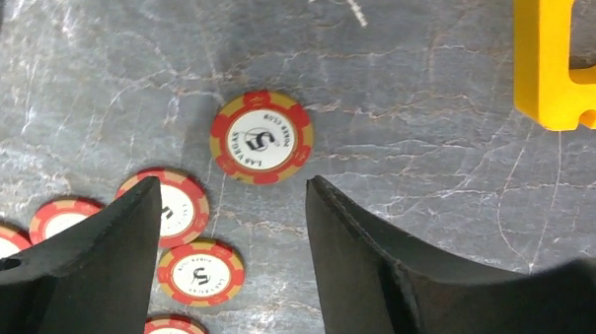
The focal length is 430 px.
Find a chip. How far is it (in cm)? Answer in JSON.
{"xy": [261, 129], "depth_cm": 16.4}
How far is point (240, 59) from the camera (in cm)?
15.3
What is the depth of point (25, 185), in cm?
17.5
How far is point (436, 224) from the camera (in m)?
0.190
